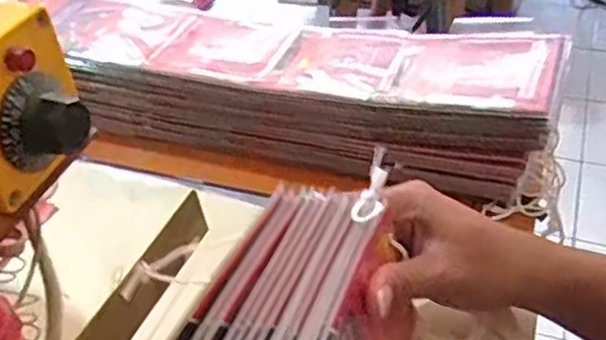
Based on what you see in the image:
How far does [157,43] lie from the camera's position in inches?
24.23

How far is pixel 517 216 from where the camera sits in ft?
1.766

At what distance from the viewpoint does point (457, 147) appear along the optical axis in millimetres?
515

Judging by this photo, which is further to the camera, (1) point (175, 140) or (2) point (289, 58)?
(1) point (175, 140)

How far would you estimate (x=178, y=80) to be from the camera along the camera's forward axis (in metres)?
0.589

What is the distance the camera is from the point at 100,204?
58.8 cm

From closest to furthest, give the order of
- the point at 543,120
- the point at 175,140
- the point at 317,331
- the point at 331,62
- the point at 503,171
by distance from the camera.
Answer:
the point at 317,331
the point at 543,120
the point at 503,171
the point at 331,62
the point at 175,140

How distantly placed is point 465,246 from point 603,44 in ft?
7.091

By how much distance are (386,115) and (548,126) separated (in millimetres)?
118

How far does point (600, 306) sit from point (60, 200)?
44.0 centimetres

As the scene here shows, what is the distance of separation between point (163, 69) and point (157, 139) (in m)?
0.080

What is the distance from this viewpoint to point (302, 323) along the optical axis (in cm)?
31.6

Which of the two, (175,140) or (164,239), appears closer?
(164,239)

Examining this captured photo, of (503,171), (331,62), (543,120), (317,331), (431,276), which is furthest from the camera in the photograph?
(331,62)

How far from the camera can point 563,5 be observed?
2711mm

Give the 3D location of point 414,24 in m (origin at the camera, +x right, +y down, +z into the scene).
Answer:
(0.305, -0.398, 1.820)

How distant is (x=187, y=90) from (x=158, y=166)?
9.5cm

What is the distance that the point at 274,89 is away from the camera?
1.803 ft

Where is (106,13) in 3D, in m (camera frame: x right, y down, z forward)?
(-0.201, -0.160, 0.670)

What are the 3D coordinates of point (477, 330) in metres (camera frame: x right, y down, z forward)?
(0.115, 0.106, 0.442)

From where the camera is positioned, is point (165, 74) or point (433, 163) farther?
point (165, 74)

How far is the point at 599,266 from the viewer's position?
414mm

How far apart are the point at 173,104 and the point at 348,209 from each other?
0.296m
